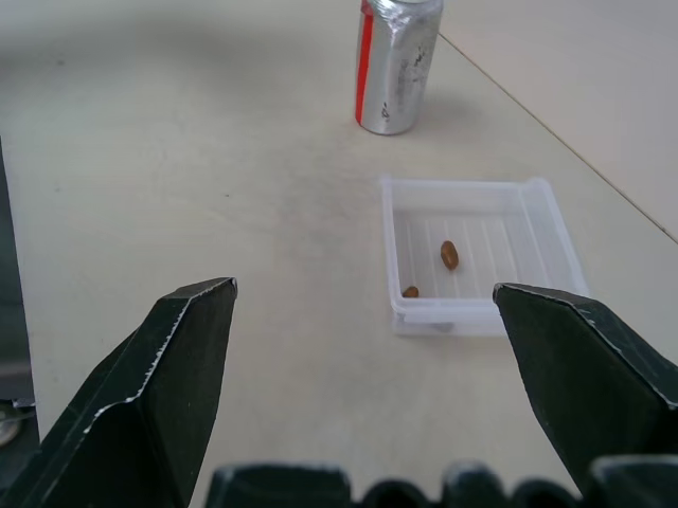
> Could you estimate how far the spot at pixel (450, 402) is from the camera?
Around 22.6 centimetres
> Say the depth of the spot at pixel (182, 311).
Around 7.3 centimetres
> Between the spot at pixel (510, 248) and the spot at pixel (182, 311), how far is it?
Around 26.2 centimetres
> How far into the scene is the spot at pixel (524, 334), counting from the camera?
Around 8.9 centimetres
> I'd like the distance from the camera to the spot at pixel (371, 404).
Around 22.5 centimetres
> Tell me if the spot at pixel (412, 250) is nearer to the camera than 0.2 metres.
No
